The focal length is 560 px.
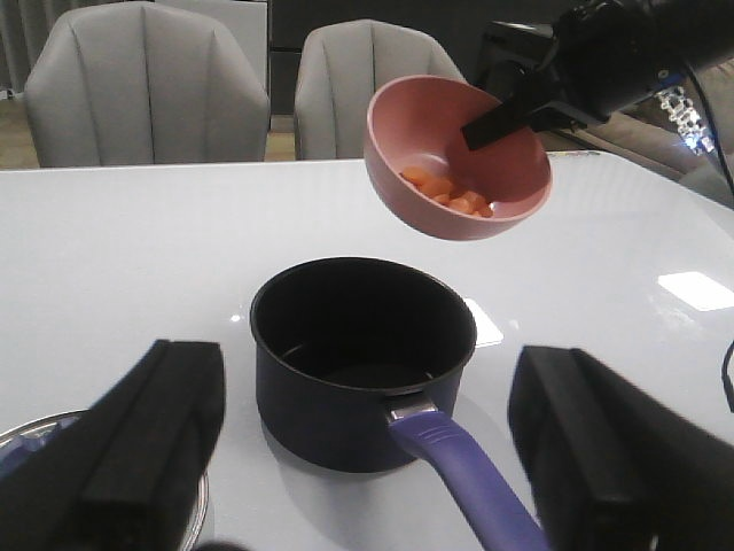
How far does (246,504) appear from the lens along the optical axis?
36.9cm

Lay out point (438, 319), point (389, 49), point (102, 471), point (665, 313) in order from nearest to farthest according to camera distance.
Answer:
1. point (102, 471)
2. point (438, 319)
3. point (665, 313)
4. point (389, 49)

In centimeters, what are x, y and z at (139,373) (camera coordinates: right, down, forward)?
(-3.7, 2.0, 9.2)

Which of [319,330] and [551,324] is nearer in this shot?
[319,330]

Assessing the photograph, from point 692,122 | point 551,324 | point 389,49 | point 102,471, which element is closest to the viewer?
point 102,471

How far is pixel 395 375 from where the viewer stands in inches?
19.19

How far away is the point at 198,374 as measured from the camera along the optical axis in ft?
0.30

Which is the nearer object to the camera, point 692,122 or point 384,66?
point 692,122

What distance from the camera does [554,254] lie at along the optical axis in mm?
730

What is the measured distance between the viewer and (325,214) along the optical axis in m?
0.77

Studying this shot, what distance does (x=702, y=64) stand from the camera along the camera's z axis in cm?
32.4

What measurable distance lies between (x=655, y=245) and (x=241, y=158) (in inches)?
33.92

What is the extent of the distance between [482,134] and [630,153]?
1.33m

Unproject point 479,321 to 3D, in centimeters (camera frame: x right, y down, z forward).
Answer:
(11.5, 7.4, 57.6)

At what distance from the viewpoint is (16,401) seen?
0.43m

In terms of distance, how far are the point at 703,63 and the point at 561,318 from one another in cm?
32.8

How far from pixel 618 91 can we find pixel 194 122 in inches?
42.65

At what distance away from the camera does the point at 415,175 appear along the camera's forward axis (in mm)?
404

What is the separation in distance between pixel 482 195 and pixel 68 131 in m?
1.00

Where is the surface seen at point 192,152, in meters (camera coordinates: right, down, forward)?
(-0.401, -0.223, 1.287)

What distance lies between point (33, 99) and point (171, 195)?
1.674 ft

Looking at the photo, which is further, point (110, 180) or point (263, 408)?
point (110, 180)

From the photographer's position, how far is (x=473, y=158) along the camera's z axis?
0.42 metres
